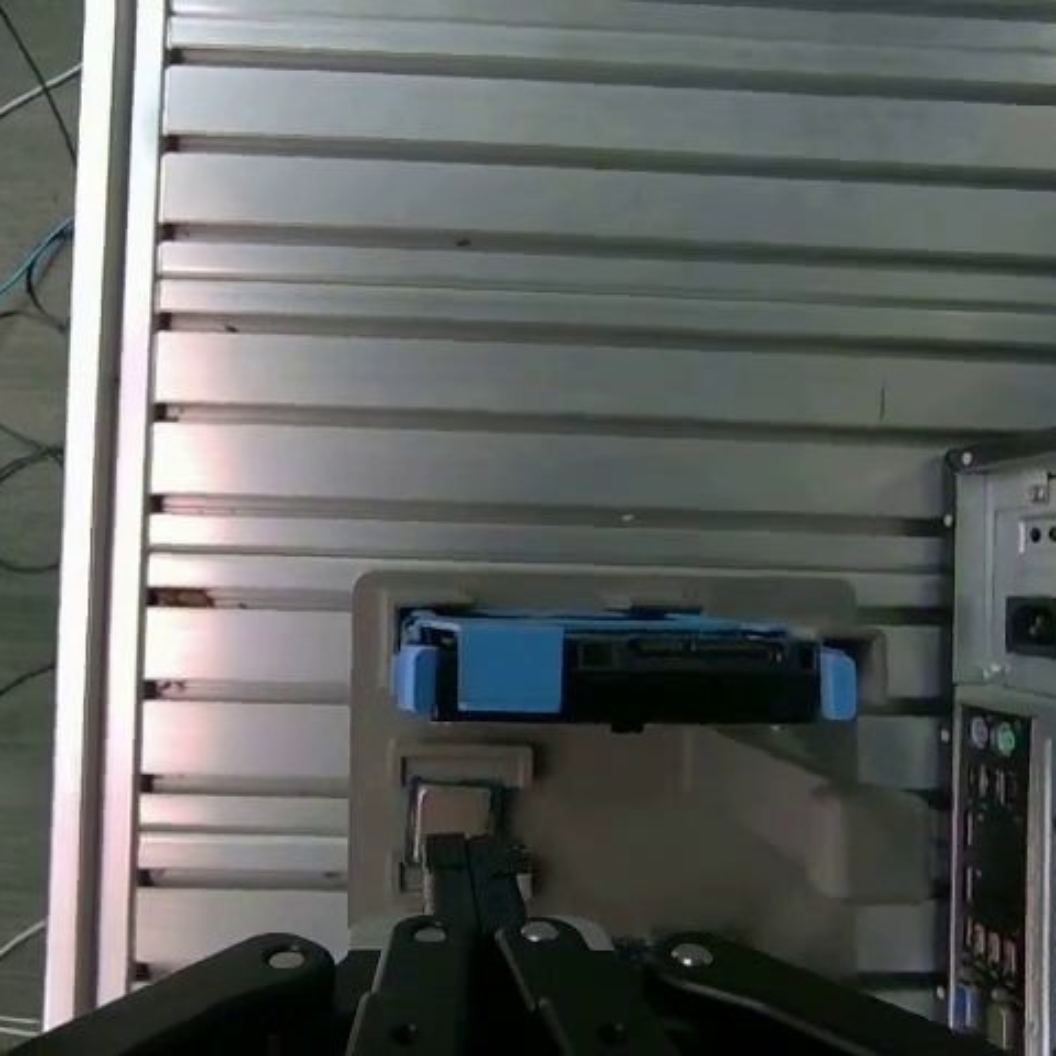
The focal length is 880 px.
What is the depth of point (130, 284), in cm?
37.9
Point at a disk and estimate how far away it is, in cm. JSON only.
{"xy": [628, 672], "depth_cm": 22.3}
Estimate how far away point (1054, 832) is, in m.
0.31
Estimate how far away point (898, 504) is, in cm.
38.5
